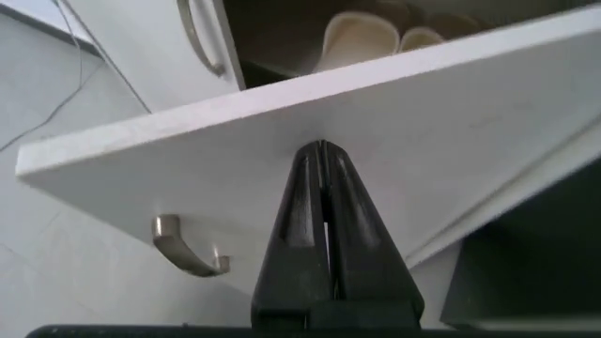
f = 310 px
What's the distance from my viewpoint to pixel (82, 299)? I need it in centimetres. 94.0 centimetres.
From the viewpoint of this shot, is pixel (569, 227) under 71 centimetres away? Yes.
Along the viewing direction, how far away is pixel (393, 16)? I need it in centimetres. 45.1 centimetres.
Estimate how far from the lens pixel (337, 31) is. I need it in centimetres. 39.1 centimetres.
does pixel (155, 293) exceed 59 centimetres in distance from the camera Yes.
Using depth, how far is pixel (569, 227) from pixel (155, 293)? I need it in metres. 0.993 metres.
